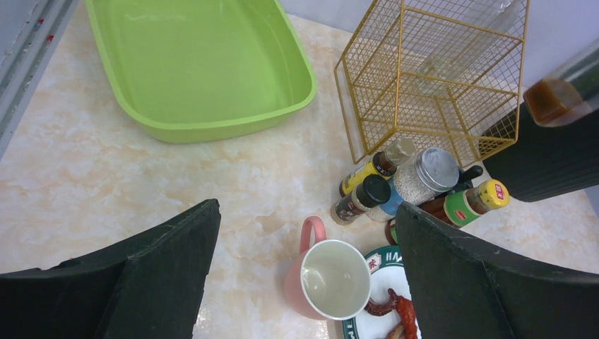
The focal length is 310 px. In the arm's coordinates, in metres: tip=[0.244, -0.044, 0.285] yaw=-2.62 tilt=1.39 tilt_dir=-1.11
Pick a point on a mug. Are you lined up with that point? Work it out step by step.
Mug: pixel (332, 279)
Spot straight below the gripper: (231, 288)
Offset right in the image ≈ 0.119 m
Offset up in the image ≈ 0.011 m
Image right, in the arm's axes = (cos(yaw), sin(yaw)) = (cos(-2.62), sin(-2.62)) = (-0.867, -0.498)
Image up, in the arm's axes = (-sin(yaw), cos(yaw)) = (0.498, -0.867)
Move = offset right × image right + offset up × image up = 0.119 × (-0.867, -0.498) + 0.011 × (0.498, -0.867) = (-0.098, -0.069) m
Target = tip + move = (0.244, -0.044) + (-0.098, -0.069) = (0.146, -0.113) m
Length of the move = √((-0.098)² + (-0.069)²) = 0.120 m
Lined up (within 0.02 m)? 0.120 ≥ 0.02, so no
